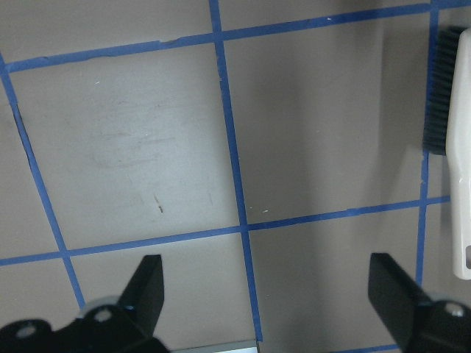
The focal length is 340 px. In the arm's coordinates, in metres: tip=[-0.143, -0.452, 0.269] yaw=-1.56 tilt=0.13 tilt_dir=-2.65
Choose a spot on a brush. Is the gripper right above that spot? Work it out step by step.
Brush: at (460, 147)
Where the gripper would land: (242, 138)
Offset right in the picture ~ 0.235 m
Offset up in the picture ~ -0.006 m
Picture right, in the arm's axes = (cos(yaw), sin(yaw)) = (cos(-1.56), sin(-1.56)) = (0.011, -1.000)
Picture up, in the arm's axes = (-sin(yaw), cos(yaw)) = (1.000, 0.011)
Move = offset right * picture right + offset up * picture up = 0.235 * (0.011, -1.000) + (-0.006) * (1.000, 0.011) = (-0.003, -0.235) m
Goal = tip + move = (-0.143, -0.452) + (-0.003, -0.235) = (-0.146, -0.687) m
Distance to move = sqrt((-0.003)**2 + (-0.235)**2) = 0.235 m
Lined up (within 0.02 m)? 0.235 >= 0.02, so no
